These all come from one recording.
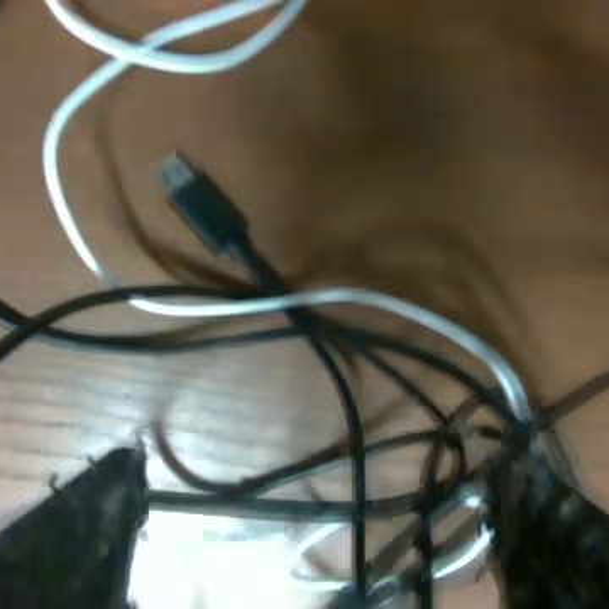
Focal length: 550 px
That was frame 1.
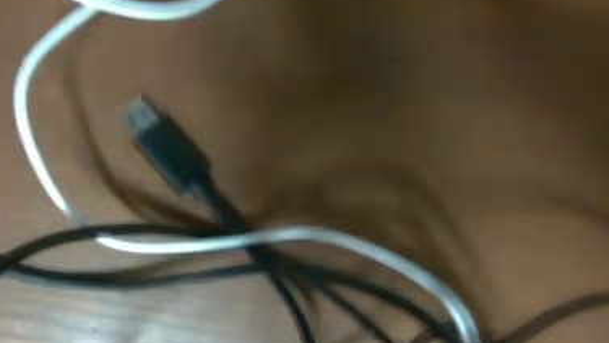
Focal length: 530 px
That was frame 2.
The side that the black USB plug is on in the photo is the left.
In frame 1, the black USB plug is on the left.
